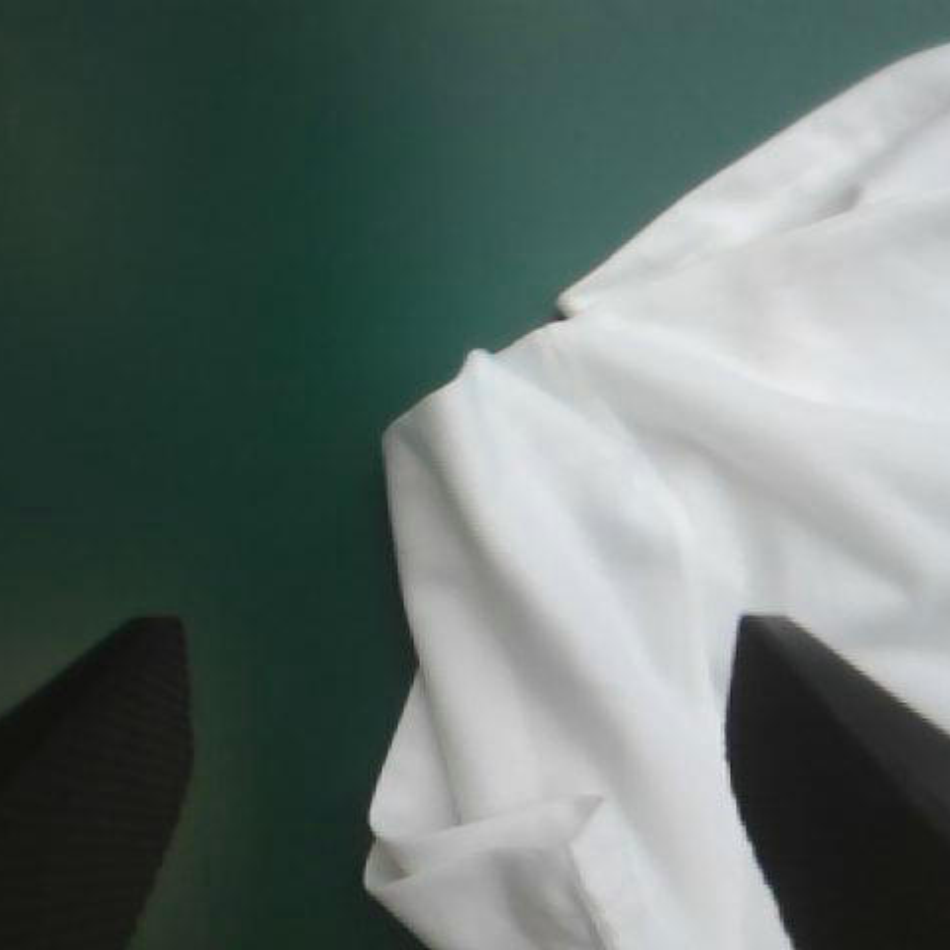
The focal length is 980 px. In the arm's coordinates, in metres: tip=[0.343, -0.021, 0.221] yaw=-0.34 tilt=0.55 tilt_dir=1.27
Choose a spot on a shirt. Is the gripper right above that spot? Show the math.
Shirt: pixel (820, 396)
Where the gripper would land: (478, 642)
Offset right in the picture ≈ 0.097 m
Offset up in the picture ≈ 0.064 m
Picture right, in the arm's axes = (cos(yaw), sin(yaw)) = (cos(-0.34), sin(-0.34)) = (0.943, -0.333)
Picture up, in the arm's axes = (-sin(yaw), cos(yaw)) = (0.333, 0.943)
Move = offset right * picture right + offset up * picture up = 0.097 * (0.943, -0.333) + 0.064 * (0.333, 0.943) = (0.113, 0.028) m
New position = tip + move = (0.343, -0.021) + (0.113, 0.028) = (0.456, 0.007) m
Length of the move = sqrt(0.113^2 + 0.028^2) = 0.116 m
Lined up (within 0.02 m)? 0.116 >= 0.02, so no
